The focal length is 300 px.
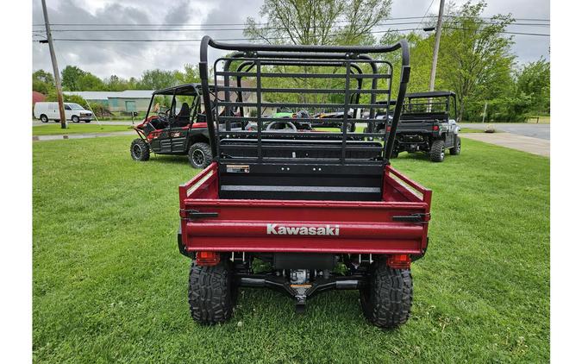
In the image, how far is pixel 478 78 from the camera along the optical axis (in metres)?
36.7

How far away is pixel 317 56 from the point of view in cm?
259

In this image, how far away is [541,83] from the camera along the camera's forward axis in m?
35.9

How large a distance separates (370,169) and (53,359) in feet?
8.91

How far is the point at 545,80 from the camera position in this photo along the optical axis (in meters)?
35.8

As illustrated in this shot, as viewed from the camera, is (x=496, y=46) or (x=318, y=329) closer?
(x=318, y=329)

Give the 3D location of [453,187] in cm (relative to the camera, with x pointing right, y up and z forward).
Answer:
(347, -12, 641)

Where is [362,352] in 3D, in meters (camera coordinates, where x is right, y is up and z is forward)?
(0.49, -1.17, 2.05)

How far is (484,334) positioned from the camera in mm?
2271

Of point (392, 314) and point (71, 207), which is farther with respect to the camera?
point (71, 207)

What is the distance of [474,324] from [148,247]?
3.34 m

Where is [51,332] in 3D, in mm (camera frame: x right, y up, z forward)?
(-1779, -1116, 2223)

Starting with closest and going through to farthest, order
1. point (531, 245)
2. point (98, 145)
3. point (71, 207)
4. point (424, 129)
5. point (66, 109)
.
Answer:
point (531, 245) < point (71, 207) < point (424, 129) < point (98, 145) < point (66, 109)

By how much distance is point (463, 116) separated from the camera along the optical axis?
39531 mm

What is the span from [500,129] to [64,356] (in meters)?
30.3

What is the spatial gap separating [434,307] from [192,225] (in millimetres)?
2097

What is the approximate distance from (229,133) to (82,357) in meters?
1.88

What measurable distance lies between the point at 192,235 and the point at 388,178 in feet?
5.54

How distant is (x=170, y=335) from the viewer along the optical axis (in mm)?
2188

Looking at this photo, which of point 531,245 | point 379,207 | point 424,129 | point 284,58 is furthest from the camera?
point 424,129

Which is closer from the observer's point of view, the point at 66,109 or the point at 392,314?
the point at 392,314

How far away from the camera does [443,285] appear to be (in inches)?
113

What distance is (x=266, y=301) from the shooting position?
254cm
